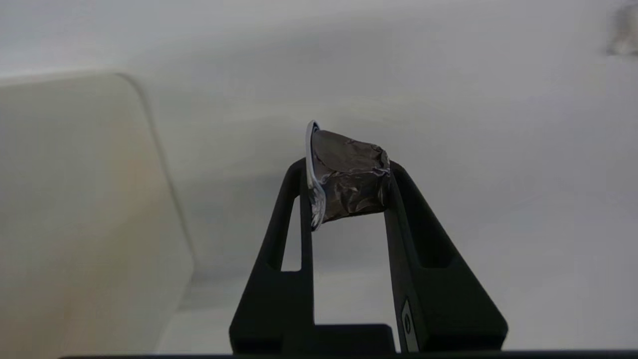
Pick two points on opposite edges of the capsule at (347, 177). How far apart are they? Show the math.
True span ≈ 2.6 cm
Edge pixels: (307, 178), (389, 176)
Apparent span = √((389 - 307)² + (178 - 176)²) = 82 px
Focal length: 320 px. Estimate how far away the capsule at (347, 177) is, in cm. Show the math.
Distance = focal length · true span / apparent span = 320 · 2.6 / 82 = 10.1 cm
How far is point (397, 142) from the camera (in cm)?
15.2
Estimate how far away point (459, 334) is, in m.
0.061
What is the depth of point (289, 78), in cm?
14.0
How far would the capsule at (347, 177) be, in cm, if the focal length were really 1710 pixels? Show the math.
Distance = focal length · true span / apparent span = 1710 · 2.6 / 82 = 54.2 cm
